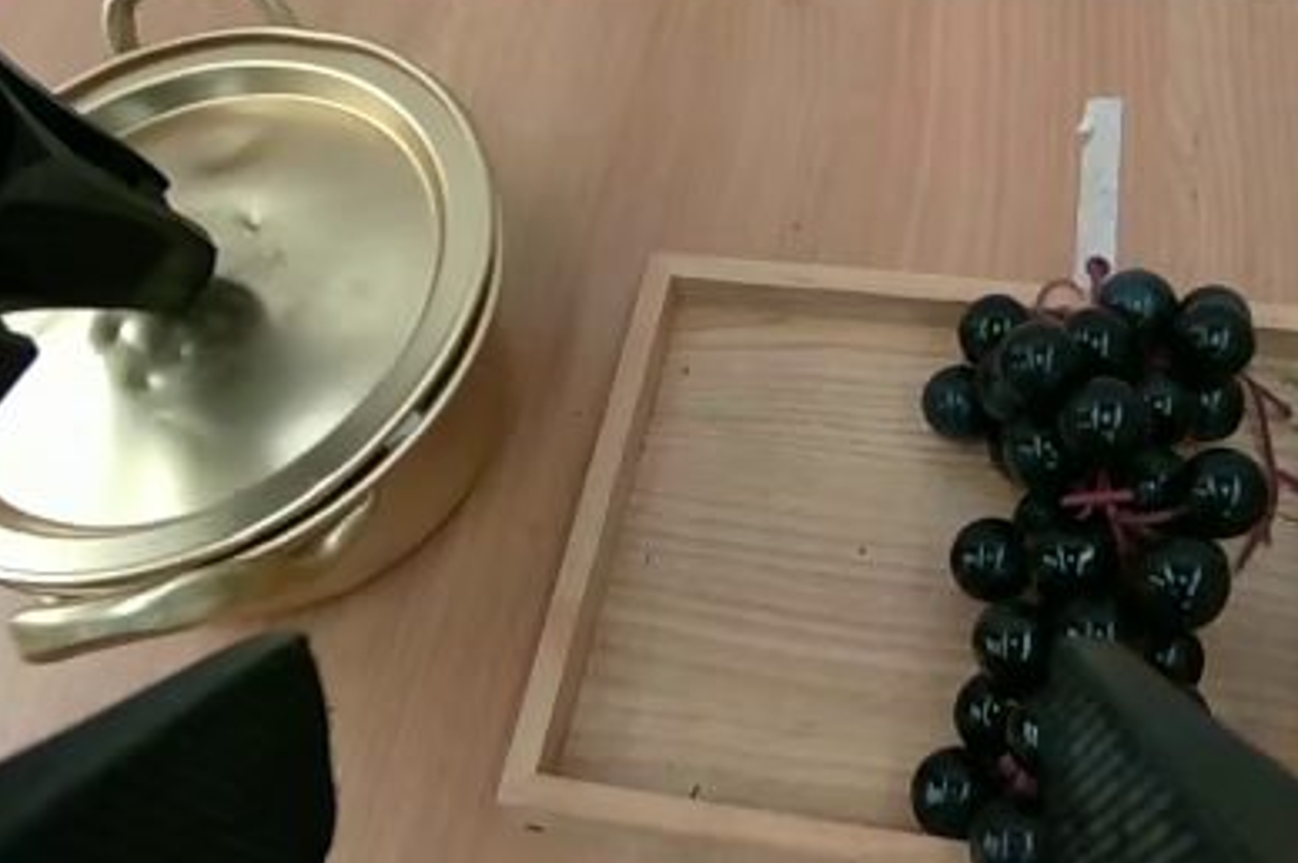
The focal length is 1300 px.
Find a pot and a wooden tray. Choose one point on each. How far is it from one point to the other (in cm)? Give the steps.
Pot: pixel (232, 459), depth: about 30.7 cm
Wooden tray: pixel (751, 663), depth: about 33.4 cm
Offset across the image: about 13.3 cm
Depth offset = 33.4 - 30.7 = 2.7 cm
Straight-line distance = sqrt(offset across the image^2 + depth offset^2) = sqrt(13.3^2 + 2.7^2) = 13.6 cm
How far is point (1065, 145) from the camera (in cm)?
42.2
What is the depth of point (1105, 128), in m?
0.42
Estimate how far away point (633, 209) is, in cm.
42.7
